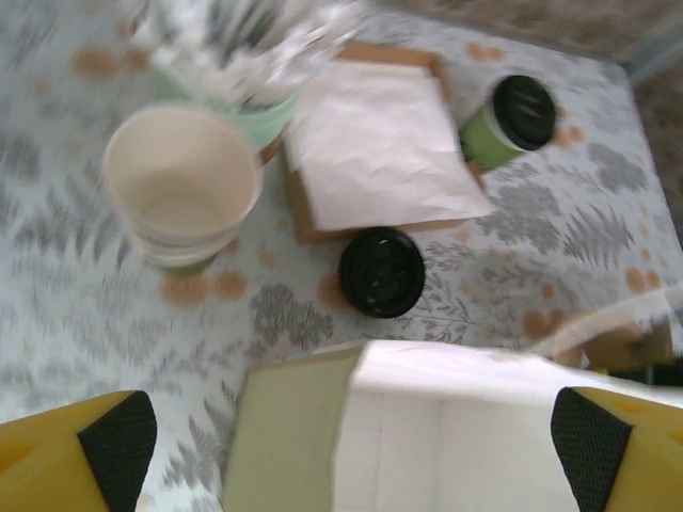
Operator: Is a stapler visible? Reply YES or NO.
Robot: NO
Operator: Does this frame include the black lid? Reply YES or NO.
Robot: YES
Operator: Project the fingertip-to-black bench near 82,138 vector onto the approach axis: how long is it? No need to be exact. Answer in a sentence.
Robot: I'd need a view that shows the black bench, and this one doesn't.
